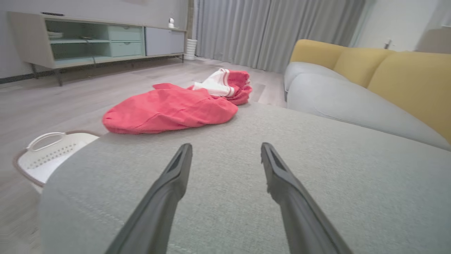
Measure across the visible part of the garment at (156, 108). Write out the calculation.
True size ≈ 24.0 cm
Edge pixels: (103, 116), (225, 98)
Size in pixels = sqrt((225 - 103)^2 + (116 - 98)^2) = 123 px
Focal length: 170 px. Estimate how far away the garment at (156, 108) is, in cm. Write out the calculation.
Depth = focal length * true size / size in pixels = 170 * 24.0 / 123 = 33.2 cm
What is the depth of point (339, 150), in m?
0.316
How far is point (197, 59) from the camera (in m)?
3.522
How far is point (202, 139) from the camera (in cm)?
30.1
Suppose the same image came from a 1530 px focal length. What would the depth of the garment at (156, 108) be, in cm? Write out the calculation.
Depth = focal length * true size / size in pixels = 1530 * 24.0 / 123 = 298.5 cm
